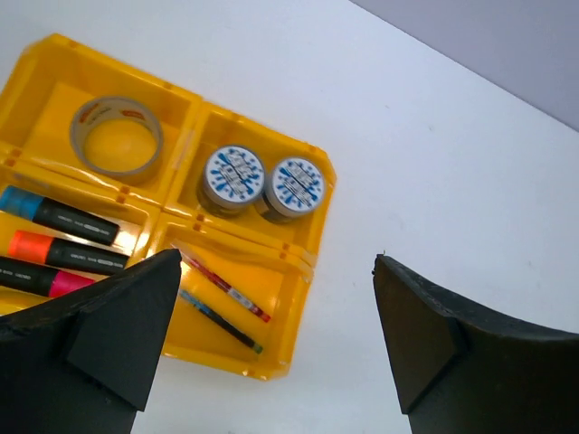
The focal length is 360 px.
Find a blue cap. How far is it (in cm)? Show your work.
Pixel: (19, 202)
Edge pixels: (15, 214), (24, 190)
Size in the image = sqrt((24 - 15)^2 + (214 - 190)^2) = 26 px
Actual size: about 2.5 cm
Distance from the camera = focal length * actual size / size in the image = 360 * 2.5 / 26 = 34.6 cm
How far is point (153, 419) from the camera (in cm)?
35.8
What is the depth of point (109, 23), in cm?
41.1
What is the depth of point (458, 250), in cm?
53.2
